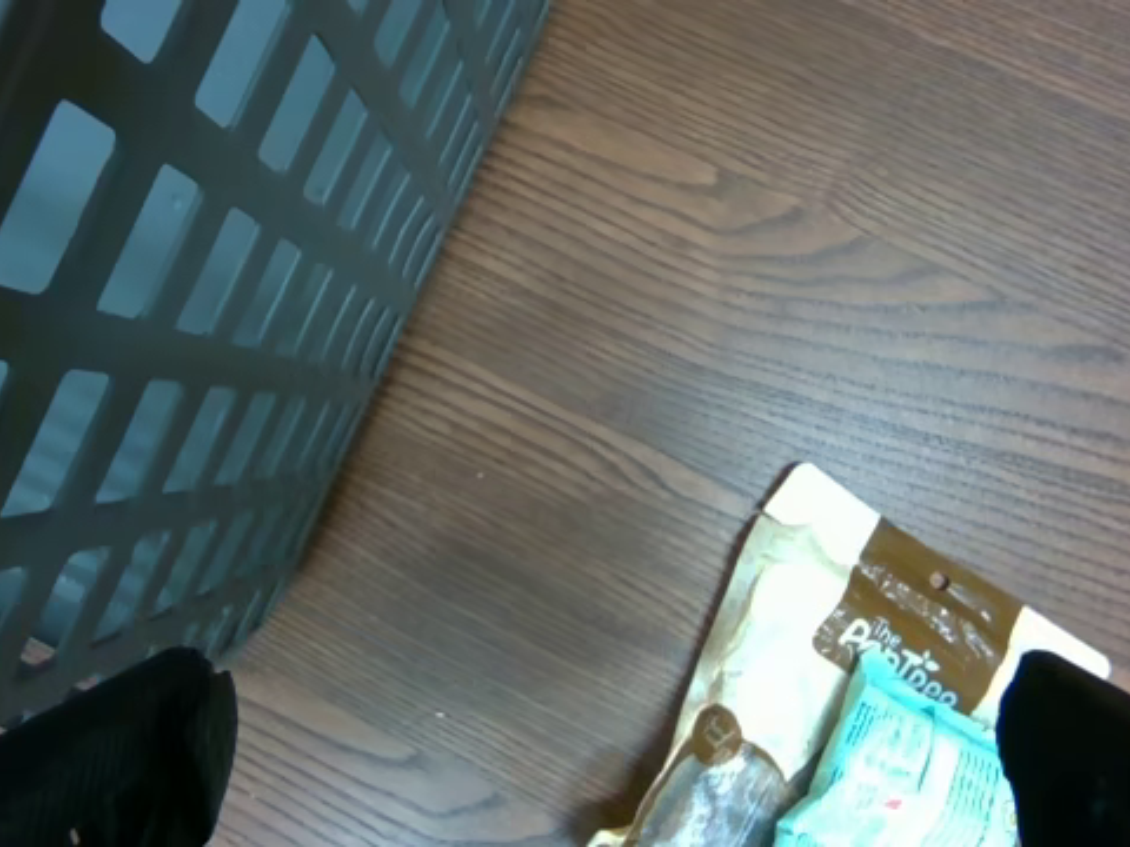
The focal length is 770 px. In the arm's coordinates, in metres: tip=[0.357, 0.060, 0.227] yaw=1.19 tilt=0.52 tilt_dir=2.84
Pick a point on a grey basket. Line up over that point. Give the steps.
Grey basket: at (196, 248)
Going straight down, the gripper lands at: (612, 537)
Gap right in the picture ≈ -0.080 m
Gap up in the picture ≈ 0.070 m
Picture right, in the arm's axes = (cos(yaw), sin(yaw)) = (cos(1.19), sin(1.19)) = (0.372, 0.928)
Picture up, in the arm's axes = (-sin(yaw), cos(yaw)) = (-0.928, 0.372)
Move = gap right × picture right + gap up × picture up = -0.080 × (0.372, 0.928) + 0.070 × (-0.928, 0.372) = (-0.095, -0.048) m
Target = tip + move = (0.357, 0.060) + (-0.095, -0.048) = (0.262, 0.012) m
Distance to move = √((-0.095)² + (-0.048)²) = 0.106 m
Lined up to begin with (within 0.02 m)? 0.106 ≥ 0.02, so no
